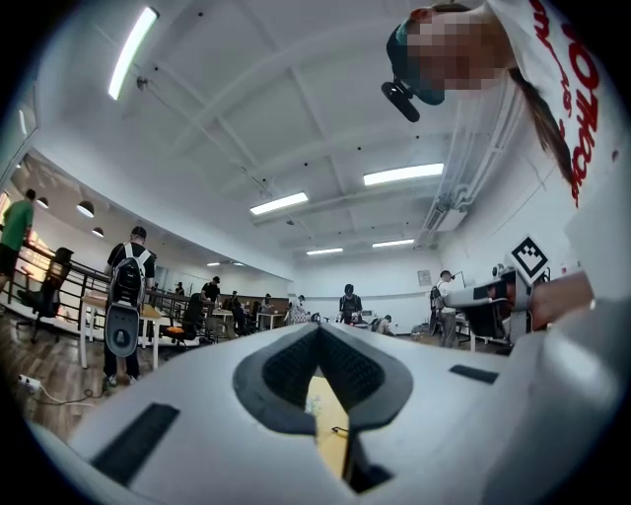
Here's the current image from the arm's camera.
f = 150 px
[request] What distance is the spot at pixel (x=266, y=229) from the camera at (m)? Just the number.
[reply] 4.67
[request] Please compare the spot at pixel (x=296, y=119) and the spot at pixel (x=251, y=186) and say which is nearer to the camera.
[reply] spot at pixel (x=296, y=119)
[request] Say how far the spot at pixel (x=287, y=174) is from the spot at pixel (x=214, y=208). Answer in m. Just the number.
[reply] 1.92
[request] Give an estimate of the distance between the spot at pixel (x=251, y=186) and the spot at pixel (x=296, y=119). Answer in m. Just the number.
[reply] 1.80
